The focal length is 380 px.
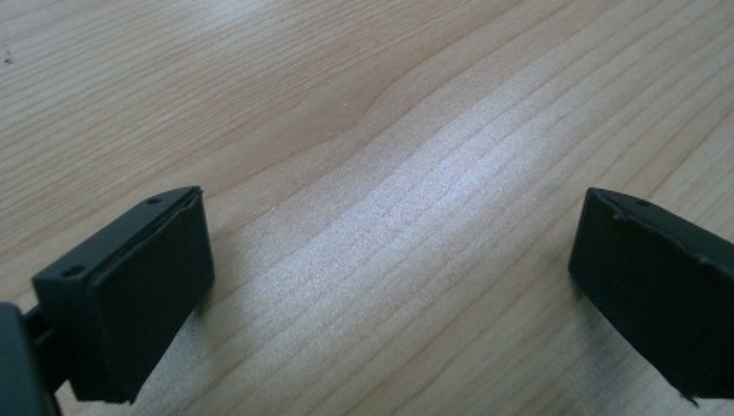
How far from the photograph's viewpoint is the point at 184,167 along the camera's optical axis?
0.108 m

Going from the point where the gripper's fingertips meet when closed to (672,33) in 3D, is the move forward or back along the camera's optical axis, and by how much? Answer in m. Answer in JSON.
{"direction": "forward", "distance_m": 0.024}

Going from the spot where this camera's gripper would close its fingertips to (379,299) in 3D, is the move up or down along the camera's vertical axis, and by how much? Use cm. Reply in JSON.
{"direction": "down", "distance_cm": 2.7}

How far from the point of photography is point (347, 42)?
0.418ft

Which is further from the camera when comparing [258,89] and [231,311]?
[258,89]

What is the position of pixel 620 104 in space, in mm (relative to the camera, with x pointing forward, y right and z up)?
(119, 81, 33)

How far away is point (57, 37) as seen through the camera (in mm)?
126

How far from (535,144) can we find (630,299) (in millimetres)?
55

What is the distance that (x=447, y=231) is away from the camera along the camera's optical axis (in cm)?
10.1

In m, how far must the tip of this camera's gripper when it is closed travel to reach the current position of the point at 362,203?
0.008

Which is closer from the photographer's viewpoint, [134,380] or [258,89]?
[134,380]

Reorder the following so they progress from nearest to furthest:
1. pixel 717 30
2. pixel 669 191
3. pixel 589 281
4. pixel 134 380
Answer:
pixel 134 380 < pixel 589 281 < pixel 669 191 < pixel 717 30

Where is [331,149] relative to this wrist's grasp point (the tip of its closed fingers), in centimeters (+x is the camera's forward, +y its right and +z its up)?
(0.3, -1.5, 1.3)

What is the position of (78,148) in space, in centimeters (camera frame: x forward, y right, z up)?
(11.0, -8.5, 1.8)

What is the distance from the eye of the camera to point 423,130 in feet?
0.373

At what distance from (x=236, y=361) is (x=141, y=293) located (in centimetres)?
3.4

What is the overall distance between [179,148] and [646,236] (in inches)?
4.58

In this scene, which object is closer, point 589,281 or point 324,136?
point 589,281

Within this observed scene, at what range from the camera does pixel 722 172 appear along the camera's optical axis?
0.110m

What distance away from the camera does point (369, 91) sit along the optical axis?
119 millimetres

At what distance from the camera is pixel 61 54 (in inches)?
4.86

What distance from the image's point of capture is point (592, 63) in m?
0.125

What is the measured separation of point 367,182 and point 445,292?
36mm

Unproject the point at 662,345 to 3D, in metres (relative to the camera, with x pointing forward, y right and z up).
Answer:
(0.066, 0.052, -0.024)

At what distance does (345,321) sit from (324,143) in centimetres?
5.1

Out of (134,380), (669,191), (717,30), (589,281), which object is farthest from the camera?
(717,30)

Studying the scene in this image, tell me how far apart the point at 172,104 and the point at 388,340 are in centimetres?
9.5
